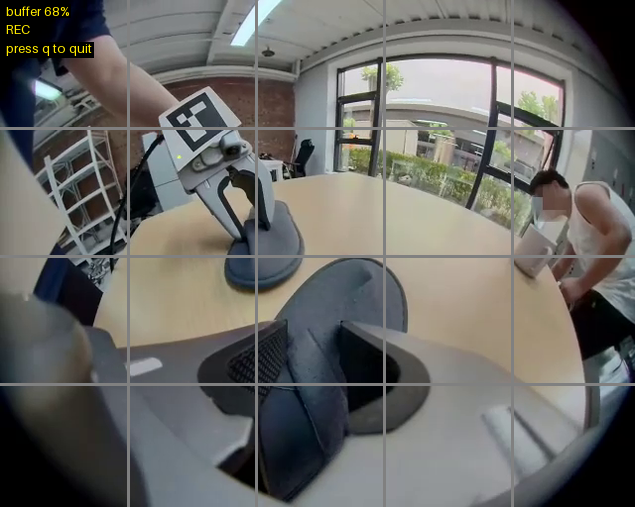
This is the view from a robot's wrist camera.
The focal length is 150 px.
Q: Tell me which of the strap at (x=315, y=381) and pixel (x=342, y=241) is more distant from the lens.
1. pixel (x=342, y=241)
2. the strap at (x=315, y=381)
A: 1
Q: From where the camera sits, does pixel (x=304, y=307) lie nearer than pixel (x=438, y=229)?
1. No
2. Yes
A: 2
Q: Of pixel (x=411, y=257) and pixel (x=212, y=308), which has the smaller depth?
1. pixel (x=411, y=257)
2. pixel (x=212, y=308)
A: 2
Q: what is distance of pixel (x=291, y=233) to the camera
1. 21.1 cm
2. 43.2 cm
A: 1
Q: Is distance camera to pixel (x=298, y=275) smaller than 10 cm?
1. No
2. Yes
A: 1
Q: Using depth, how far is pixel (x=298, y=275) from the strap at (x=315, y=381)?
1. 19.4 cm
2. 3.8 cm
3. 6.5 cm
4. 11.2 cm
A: 4
